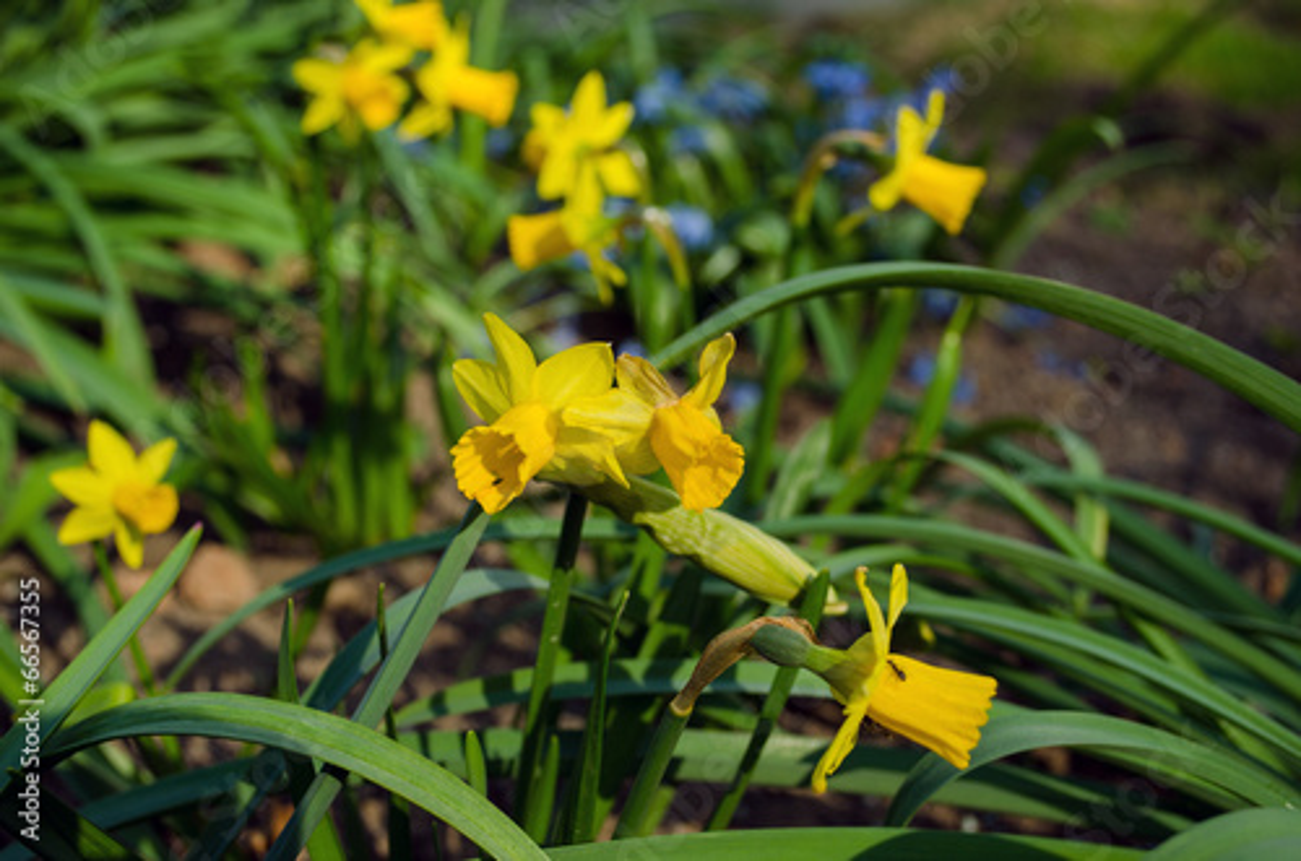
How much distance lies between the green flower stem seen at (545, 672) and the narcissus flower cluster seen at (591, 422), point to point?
0.079 metres.
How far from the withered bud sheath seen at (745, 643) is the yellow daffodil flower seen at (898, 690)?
0.036 metres.
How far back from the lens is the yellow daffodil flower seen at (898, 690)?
0.314 metres.
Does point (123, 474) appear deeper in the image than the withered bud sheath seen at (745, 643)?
Yes.
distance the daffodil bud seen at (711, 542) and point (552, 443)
0.047 metres.
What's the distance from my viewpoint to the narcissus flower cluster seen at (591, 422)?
0.318 metres.
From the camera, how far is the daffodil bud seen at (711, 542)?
0.338 metres.
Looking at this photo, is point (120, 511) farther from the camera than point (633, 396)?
Yes.
